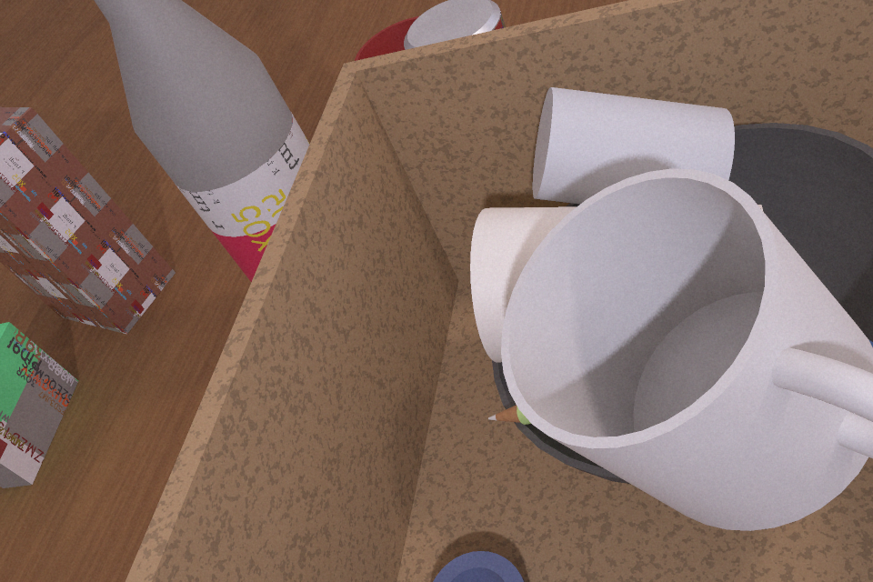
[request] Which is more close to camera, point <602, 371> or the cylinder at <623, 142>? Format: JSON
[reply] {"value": "point <602, 371>"}
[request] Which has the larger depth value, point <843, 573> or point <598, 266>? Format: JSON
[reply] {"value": "point <843, 573>"}
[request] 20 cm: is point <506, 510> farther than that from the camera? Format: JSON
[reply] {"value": true}
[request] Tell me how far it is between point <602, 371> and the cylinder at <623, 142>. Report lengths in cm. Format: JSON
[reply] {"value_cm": 11}
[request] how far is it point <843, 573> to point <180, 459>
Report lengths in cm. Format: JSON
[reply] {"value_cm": 27}
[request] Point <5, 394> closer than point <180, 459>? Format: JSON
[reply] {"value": false}
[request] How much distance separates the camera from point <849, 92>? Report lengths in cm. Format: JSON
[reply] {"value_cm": 36}
